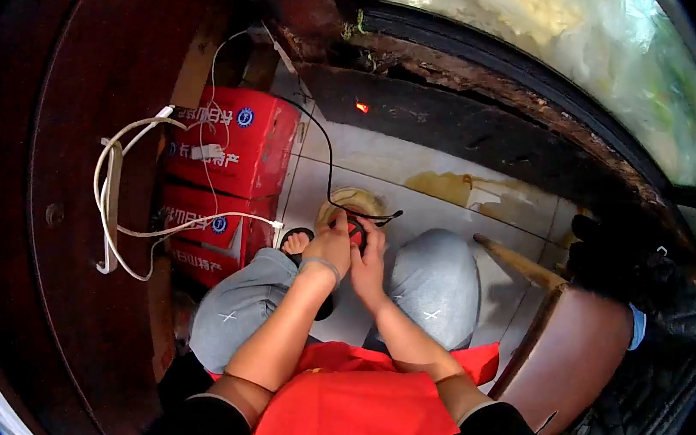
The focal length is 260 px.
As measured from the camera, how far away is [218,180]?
0.528 meters

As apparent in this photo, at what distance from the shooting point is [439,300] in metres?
0.427

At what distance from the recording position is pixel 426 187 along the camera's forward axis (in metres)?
0.672

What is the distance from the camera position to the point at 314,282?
13.48 inches

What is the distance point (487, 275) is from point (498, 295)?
10.2 centimetres

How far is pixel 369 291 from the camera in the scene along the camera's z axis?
422mm

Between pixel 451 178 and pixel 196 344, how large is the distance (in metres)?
0.693

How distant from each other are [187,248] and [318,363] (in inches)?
16.47

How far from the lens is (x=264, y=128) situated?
50.6cm

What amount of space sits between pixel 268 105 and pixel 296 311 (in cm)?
40.8

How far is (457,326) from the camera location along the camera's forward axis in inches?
16.44

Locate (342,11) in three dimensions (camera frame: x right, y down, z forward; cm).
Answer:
(-0.4, -22.5, 22.4)

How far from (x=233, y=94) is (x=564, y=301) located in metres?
0.723

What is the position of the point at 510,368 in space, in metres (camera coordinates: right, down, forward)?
(0.279, 0.255, 0.332)

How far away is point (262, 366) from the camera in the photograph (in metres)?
0.292

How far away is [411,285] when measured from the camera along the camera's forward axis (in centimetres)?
45.2

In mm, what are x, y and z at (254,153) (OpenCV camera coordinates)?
(-193, -134, 513)

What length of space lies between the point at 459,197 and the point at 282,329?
1.959 feet
